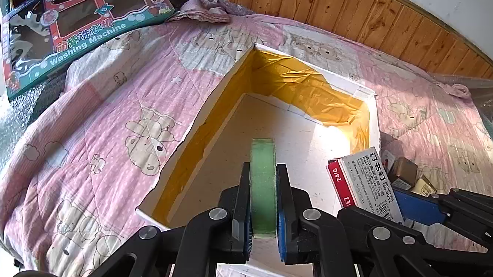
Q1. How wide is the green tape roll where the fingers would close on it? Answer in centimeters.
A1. around 1.0 cm

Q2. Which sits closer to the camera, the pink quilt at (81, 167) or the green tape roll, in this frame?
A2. the green tape roll

